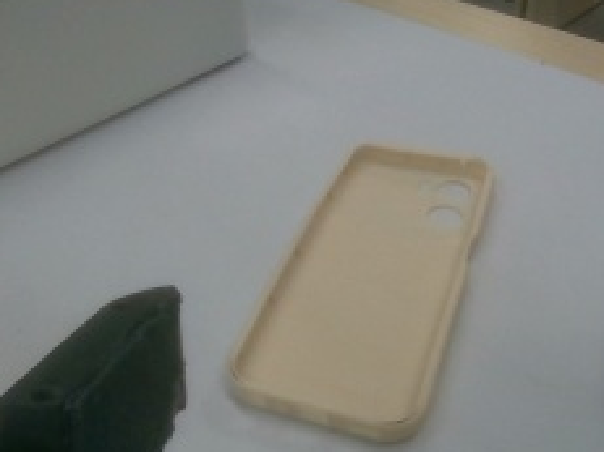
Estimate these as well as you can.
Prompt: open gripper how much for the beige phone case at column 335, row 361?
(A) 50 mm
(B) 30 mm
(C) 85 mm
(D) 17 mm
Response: (C) 85 mm

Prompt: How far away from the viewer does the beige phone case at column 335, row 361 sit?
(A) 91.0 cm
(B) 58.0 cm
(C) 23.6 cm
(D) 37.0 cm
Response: (C) 23.6 cm

